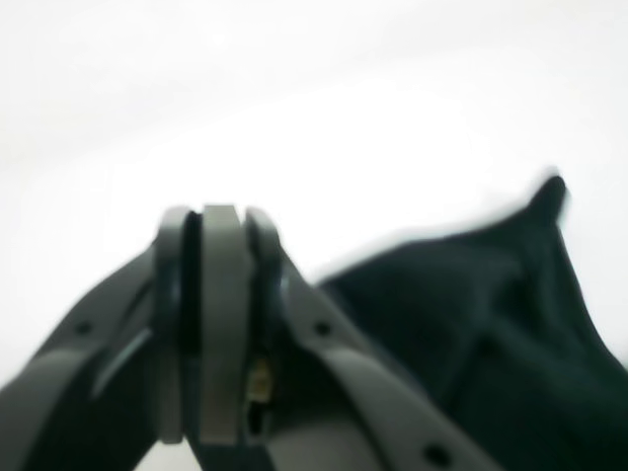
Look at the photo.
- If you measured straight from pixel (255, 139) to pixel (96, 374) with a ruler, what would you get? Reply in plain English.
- About 486 millimetres apart.
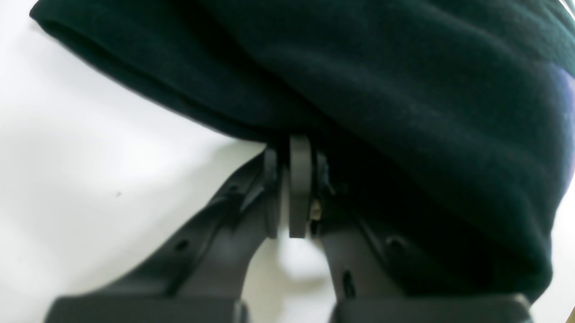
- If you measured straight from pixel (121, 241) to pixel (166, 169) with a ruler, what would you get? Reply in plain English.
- About 31 millimetres apart.
